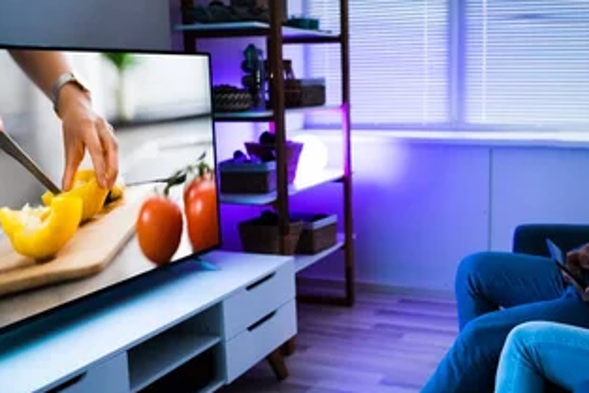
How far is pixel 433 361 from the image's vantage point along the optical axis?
277cm

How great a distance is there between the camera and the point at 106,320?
82.8 inches

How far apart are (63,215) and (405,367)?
1.39 meters

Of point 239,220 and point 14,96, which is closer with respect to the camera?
point 14,96

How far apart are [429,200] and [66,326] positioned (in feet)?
6.51

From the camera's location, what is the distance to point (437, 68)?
142 inches

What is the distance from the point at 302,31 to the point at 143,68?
1.12 metres

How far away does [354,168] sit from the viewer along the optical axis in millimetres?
3716

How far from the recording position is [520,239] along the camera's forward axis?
2.49 metres

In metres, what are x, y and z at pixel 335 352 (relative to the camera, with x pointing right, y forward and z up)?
(0.17, 2.93, -0.63)

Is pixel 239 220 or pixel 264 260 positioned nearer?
pixel 264 260

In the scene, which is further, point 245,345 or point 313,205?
point 313,205

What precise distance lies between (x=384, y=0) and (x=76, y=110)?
205 cm

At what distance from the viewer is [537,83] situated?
3.40 meters

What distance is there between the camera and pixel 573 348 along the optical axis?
1.50m

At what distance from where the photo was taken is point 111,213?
7.16 feet

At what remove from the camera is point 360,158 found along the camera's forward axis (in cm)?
369

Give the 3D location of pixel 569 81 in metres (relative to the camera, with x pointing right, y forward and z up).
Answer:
(1.30, 3.33, 0.55)

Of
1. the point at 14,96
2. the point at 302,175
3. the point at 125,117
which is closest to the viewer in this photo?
the point at 14,96

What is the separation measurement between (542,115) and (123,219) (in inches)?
83.6

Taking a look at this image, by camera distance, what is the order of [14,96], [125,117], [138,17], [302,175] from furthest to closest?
[302,175] → [138,17] → [125,117] → [14,96]

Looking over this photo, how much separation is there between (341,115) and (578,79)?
3.74 feet

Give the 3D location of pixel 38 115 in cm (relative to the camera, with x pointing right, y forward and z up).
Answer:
(-64, 195, 20)
